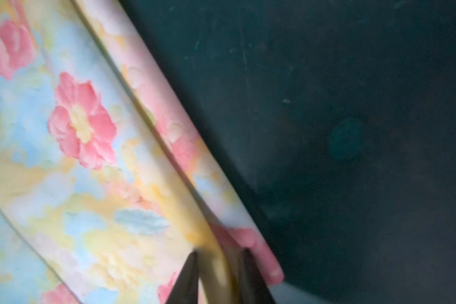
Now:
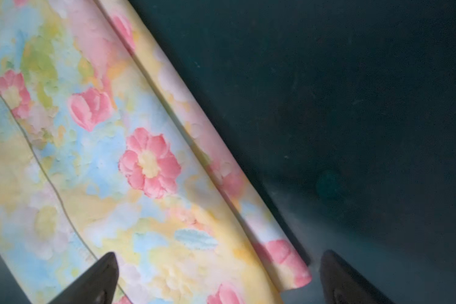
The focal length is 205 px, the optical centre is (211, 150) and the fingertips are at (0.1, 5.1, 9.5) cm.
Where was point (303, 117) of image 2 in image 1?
[313, 37]
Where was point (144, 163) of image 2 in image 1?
[76, 123]
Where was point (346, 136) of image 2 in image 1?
[379, 62]
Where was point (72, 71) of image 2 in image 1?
out of view
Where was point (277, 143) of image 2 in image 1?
[271, 82]
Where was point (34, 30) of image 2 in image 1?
out of view
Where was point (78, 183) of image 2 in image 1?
[3, 147]
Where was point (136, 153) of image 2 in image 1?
[66, 110]
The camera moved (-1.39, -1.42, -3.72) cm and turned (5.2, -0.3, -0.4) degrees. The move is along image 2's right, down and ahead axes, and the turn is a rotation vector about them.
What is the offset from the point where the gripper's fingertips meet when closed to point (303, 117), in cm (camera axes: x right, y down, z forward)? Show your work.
In image 1: (313, 37)
Lens distortion: small
With the camera's turn undone = (313, 37) rotated by (-5.2, 0.3, 0.4) degrees = (311, 61)
Parallax in y = 61 - 117 = -56 px
Pixels from centre = 61 - 150 = -89 px
Depth = (focal length * move down - pixels from centre * move ahead) / parallax = (205 * (-1.42) - (-89) * (-3.72)) / (-56) = (-291.1 - 331.08) / (-56) = -622.18 / (-56) = 11.1 cm
Right of the camera ≈ 5.0 cm
Down from the camera ≈ -1.6 cm
From the fingertips = (right, down, depth) - fingertips = (5.0, -1.6, 11.1) - (0.1, 5.1, 9.5) = (4.9, -6.7, 1.6) cm
Is that point where the fingertips would close? no
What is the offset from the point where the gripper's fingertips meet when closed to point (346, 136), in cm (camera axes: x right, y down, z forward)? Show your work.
In image 1: (379, 62)
Lens distortion: small
With the camera's turn undone = (379, 62) rotated by (-5.2, 0.3, 0.4) degrees = (376, 84)
Parallax in y = 84 - 136 = -52 px
Pixels from centre = 84 - 150 = -66 px
Depth = (focal length * move down - pixels from centre * move ahead) / parallax = (205 * (-1.42) - (-66) * (-3.72)) / (-52) = (-291.1 - 245.52) / (-52) = -536.62 / (-52) = 10.3 cm
Right of the camera = (x - centre x) * depth / focal length = (346 - 211) * 10.3 / 205 = 6.8 cm
Down from the camera = (y - centre y) * depth / focal length = (136 - 150) * 10.3 / 205 = -0.7 cm
From the fingertips = (right, down, depth) - fingertips = (6.8, -0.7, 10.3) - (0.1, 5.1, 9.5) = (6.7, -5.8, 0.8) cm
Is that point where the fingertips would close? no
